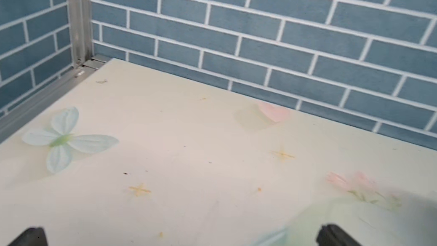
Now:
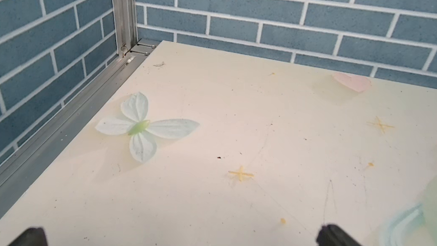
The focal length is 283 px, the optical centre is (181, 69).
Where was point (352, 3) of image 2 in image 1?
[278, 41]
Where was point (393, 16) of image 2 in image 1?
[312, 56]
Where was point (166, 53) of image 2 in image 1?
[112, 71]
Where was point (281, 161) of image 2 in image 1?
[180, 181]
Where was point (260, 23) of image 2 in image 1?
[201, 51]
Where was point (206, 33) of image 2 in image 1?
[154, 55]
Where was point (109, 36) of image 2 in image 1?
[63, 49]
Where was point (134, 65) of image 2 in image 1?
[79, 80]
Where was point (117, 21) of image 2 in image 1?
[72, 36]
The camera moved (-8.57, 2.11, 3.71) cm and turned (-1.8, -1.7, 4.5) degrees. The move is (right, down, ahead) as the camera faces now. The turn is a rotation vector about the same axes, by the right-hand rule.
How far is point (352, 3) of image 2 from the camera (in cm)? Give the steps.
Same point in image 1: (278, 41)
Lens distortion: small
Without the rotation = (278, 41) rotated by (1.8, 1.7, -4.5) degrees = (285, 24)
Shift in x = 285 − 352 = -67 px
Pixels from centre = 285 − 181 = 104 px
Depth = (focal length × move right − pixels from centre × move ahead) / shift = (283 × (-8.57) − 104 × 3.71) / (-67) = (-2425.31 − 385.84) / (-67) = -2811.15 / (-67) = 42.0 cm
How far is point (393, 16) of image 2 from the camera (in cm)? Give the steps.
Same point in image 1: (312, 56)
Lens distortion: small
Without the rotation = (312, 56) rotated by (1.8, 1.7, -4.5) degrees = (321, 36)
Shift in x = 321 − 393 = -72 px
Pixels from centre = 321 − 181 = 140 px
Depth = (focal length × move right − pixels from centre × move ahead) / shift = (283 × (-8.57) − 140 × 3.71) / (-72) = (-2425.31 − 519.4) / (-72) = -2944.71 / (-72) = 40.9 cm
